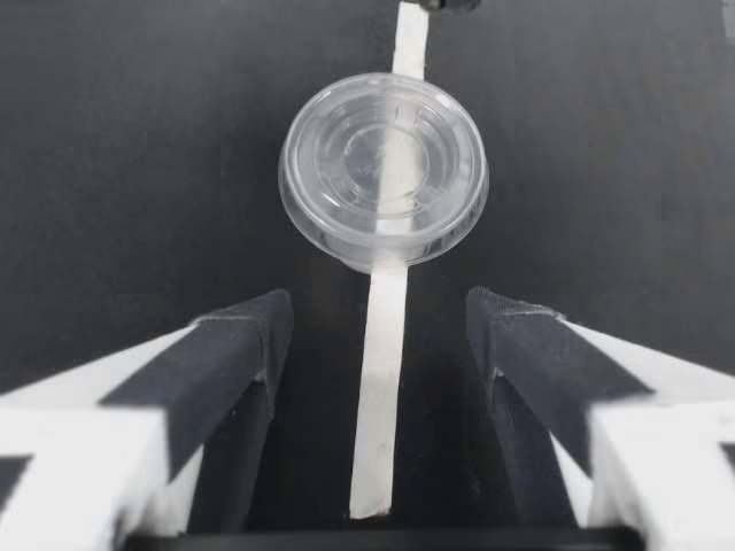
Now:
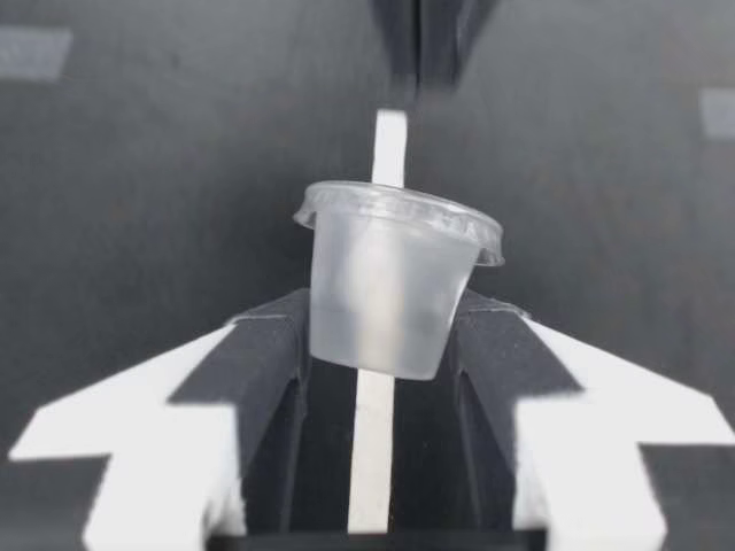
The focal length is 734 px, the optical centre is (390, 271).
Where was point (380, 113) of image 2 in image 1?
[402, 4]
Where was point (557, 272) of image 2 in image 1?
[573, 164]
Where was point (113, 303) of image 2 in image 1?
[131, 171]
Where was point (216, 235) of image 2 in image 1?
[235, 111]
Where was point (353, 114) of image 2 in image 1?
out of view
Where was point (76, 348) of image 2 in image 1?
[95, 213]
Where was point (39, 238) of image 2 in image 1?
[57, 104]
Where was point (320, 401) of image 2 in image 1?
[335, 274]
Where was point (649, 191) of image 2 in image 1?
[669, 90]
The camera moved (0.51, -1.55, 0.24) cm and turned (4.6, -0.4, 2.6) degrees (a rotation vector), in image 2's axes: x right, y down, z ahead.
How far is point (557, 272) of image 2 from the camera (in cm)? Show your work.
Same point in image 1: (573, 164)
Lens distortion: small
Without the rotation = (573, 164) rotated by (-4.6, 0.4, -2.6) degrees = (573, 215)
Disparity in y = 215 - 272 = -57 px
Pixels from centre = 215 - 271 = -56 px
Depth = (focal length * move down - pixels from centre * move ahead) / disparity = (734 * (-1.55) - (-56) * 0.24) / (-57) = (-1137.7 - (-13.44)) / (-57) = -1124.26 / (-57) = 19.7 cm
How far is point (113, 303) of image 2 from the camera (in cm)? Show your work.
Same point in image 1: (131, 171)
Lens distortion: small
Without the rotation = (131, 171) rotated by (-4.6, 0.4, -2.6) degrees = (136, 242)
Disparity in y = 242 - 303 = -61 px
Pixels from centre = 242 - 271 = -29 px
Depth = (focal length * move down - pixels from centre * move ahead) / disparity = (734 * (-1.55) - (-29) * 0.24) / (-61) = (-1137.7 - (-6.96)) / (-61) = -1130.74 / (-61) = 18.5 cm
